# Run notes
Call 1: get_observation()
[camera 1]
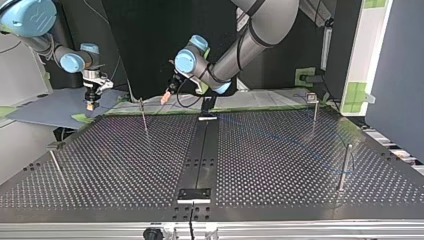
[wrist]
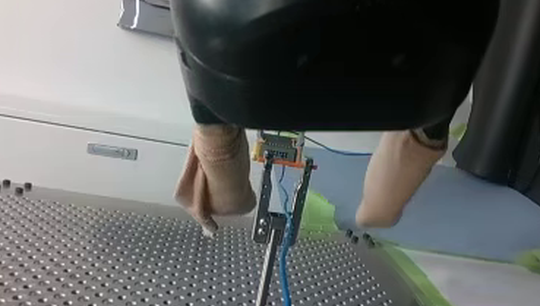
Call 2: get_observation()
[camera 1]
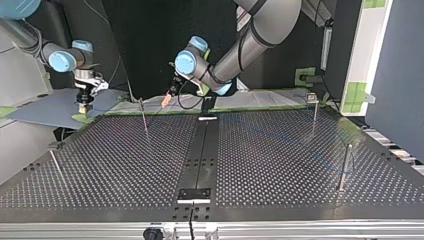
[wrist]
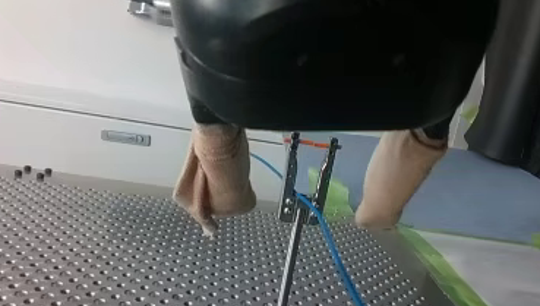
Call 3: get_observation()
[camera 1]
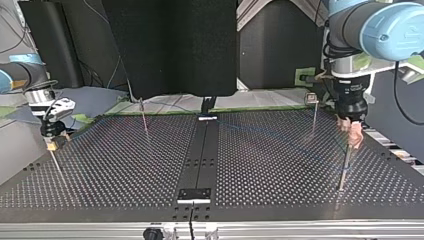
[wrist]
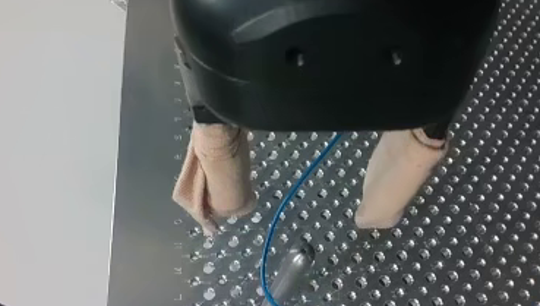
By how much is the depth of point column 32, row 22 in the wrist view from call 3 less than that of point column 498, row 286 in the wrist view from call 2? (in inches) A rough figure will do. 3 inches.
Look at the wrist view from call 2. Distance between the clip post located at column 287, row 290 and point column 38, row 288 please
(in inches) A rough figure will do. Roughly 8 inches.
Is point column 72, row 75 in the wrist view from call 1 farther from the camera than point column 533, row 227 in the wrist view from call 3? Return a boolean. True
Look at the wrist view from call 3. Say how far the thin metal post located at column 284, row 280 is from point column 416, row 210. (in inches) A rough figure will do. Roughly 8 inches.
